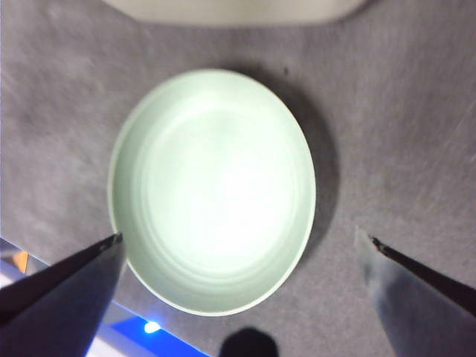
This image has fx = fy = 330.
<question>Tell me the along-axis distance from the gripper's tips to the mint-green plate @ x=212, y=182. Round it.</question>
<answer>16 cm</answer>
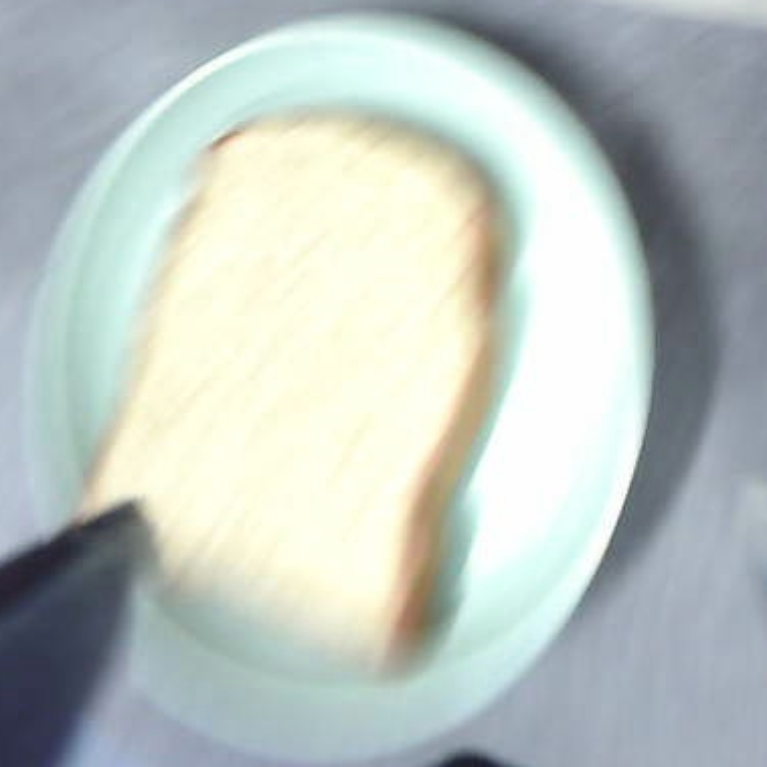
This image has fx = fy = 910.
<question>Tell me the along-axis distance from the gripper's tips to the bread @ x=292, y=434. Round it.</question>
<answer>12 cm</answer>
